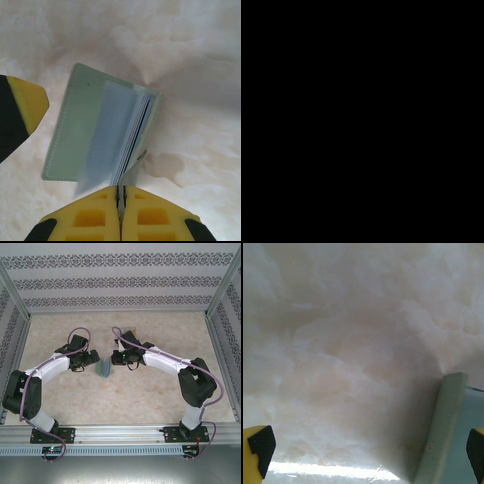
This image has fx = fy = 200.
How far away along the pointing direction is the holder seen at <445, 433> from the gripper fingertips, in cm?
Answer:
Moving straight along its axis, the tool tip reaches the level of the holder seen at <445, 433> after 5.0 centimetres.
Is the target, the holder seen at <445, 433>, left or right of where the fingers are?
Answer:
In the photo, the holder seen at <445, 433> is found to the right of the gripper.
